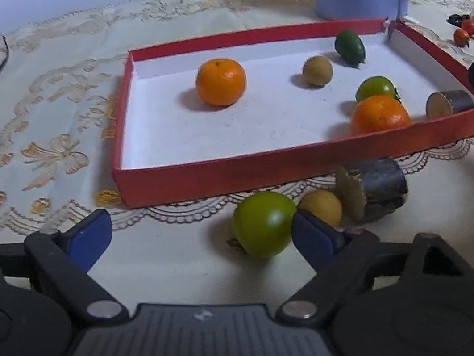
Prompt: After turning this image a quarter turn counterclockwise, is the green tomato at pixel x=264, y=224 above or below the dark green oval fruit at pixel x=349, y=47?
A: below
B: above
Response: A

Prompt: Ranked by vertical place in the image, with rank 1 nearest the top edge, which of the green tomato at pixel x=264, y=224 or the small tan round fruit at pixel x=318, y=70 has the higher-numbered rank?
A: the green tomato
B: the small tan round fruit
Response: A

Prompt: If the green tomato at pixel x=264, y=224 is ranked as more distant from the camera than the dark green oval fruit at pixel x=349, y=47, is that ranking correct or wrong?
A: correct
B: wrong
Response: B

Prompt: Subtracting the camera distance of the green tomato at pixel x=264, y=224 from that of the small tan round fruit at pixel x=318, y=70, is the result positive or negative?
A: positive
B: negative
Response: A

